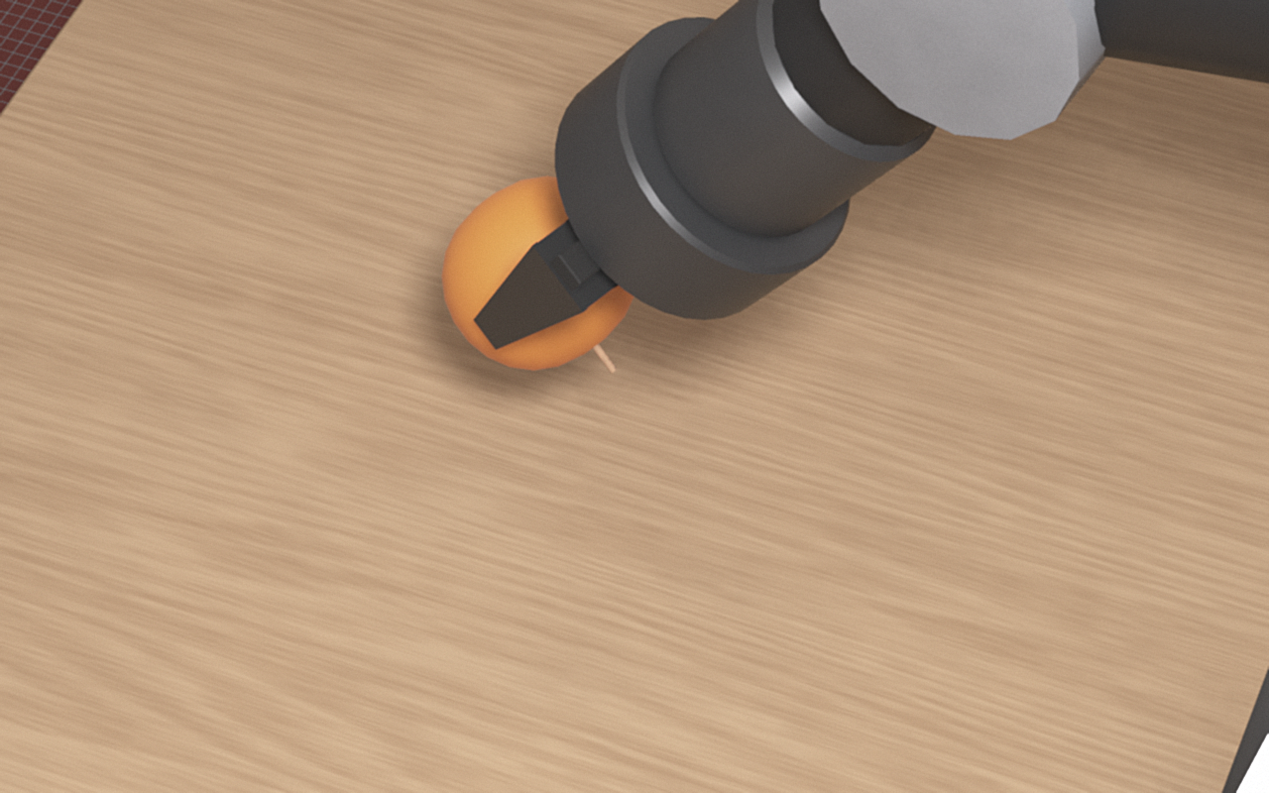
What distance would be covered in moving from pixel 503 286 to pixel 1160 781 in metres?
0.259

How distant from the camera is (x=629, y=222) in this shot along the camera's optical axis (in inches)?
30.74

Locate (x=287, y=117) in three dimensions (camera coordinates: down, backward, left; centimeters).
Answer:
(-10.5, -104.0, 13.1)

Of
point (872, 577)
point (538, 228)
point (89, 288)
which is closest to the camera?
point (538, 228)

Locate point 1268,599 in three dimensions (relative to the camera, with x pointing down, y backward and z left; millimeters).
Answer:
(67, -913, -210)

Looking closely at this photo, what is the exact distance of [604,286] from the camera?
80.6 centimetres

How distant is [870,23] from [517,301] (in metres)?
0.175

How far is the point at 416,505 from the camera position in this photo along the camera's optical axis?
36.52 inches

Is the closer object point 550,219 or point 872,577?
point 550,219

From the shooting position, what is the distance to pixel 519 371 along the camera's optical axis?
96.5 centimetres

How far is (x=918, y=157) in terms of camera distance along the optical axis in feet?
3.399

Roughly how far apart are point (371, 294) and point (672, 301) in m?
0.214

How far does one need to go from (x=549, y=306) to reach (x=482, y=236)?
2.11 inches

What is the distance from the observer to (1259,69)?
2.111ft

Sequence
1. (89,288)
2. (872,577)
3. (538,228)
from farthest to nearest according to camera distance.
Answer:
(89,288) → (872,577) → (538,228)

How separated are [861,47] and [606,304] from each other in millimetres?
180

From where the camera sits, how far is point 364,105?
3.429 ft

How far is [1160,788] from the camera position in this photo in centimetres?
86.6

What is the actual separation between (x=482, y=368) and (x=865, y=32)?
30.2cm

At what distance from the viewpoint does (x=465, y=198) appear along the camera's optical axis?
101.6 centimetres

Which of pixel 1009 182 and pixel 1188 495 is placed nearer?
pixel 1188 495

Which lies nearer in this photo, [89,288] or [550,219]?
[550,219]

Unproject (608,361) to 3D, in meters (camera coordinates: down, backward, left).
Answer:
(-0.011, -0.879, 0.008)
